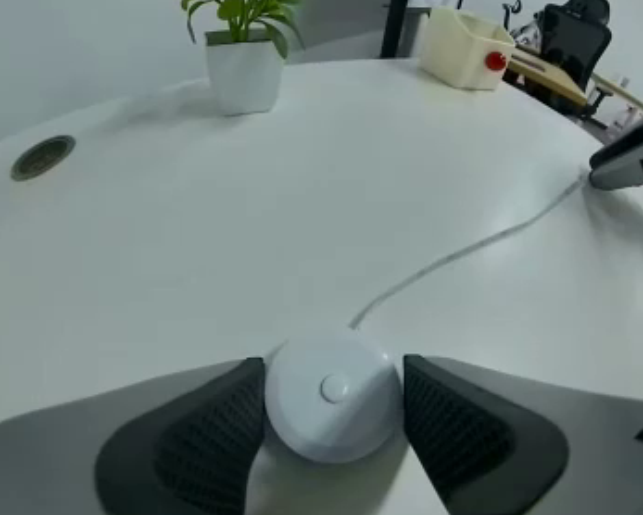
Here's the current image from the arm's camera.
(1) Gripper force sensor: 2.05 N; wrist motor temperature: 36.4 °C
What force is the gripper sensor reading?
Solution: 2.05 N
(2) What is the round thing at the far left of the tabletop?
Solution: It looks like a dark round grommet or vent set into the table.
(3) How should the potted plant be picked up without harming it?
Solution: Grip the pot, not the leaves.
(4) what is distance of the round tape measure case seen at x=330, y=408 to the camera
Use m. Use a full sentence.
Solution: The distance between the lens and the round tape measure case seen at x=330, y=408 is 0.110 metres.
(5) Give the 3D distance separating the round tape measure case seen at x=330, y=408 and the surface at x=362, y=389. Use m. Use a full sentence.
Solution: The estimated distance from the surface at x=362, y=389 to the round tape measure case seen at x=330, y=408 is 0.015 metres.
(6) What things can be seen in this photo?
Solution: A white table with a round white object held between two gripper fingers, a potted plant, a cream container with a red knob, a dark grommet, and office chairs and desks behind.
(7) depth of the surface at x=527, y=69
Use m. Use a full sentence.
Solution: From the lens, the surface at x=527, y=69 is about 0.836 metres away.
